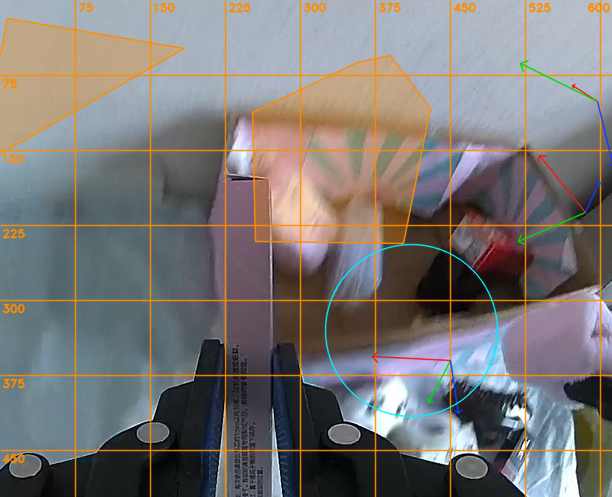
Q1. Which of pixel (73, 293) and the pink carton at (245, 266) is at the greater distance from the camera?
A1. pixel (73, 293)

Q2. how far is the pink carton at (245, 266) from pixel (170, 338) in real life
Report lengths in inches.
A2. 8.2 inches

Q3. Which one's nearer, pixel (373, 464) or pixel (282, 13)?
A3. pixel (373, 464)

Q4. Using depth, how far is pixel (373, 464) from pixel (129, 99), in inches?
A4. 12.0 inches

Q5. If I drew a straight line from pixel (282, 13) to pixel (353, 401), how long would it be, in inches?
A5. 10.8 inches

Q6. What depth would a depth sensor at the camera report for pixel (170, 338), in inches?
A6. 11.5 inches

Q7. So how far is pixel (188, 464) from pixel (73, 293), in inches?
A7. 10.4 inches

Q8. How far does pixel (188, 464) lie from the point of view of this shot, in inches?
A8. 2.7 inches

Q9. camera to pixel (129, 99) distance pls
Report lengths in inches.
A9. 11.2 inches

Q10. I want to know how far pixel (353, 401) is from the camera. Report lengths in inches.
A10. 11.0 inches

